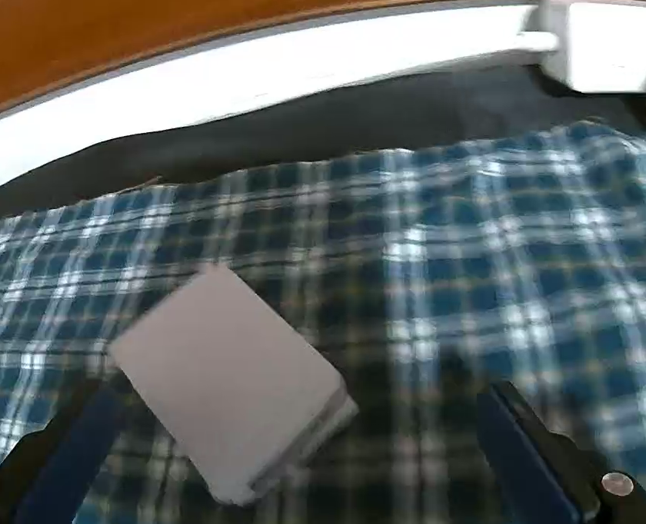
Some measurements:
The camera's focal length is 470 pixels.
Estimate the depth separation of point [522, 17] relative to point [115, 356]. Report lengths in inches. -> 3.0
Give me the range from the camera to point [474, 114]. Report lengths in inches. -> 8.3
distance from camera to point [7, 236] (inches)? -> 9.3
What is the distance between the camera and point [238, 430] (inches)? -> 4.3
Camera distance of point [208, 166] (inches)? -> 9.0
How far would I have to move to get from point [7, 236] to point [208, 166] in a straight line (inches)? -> 5.3
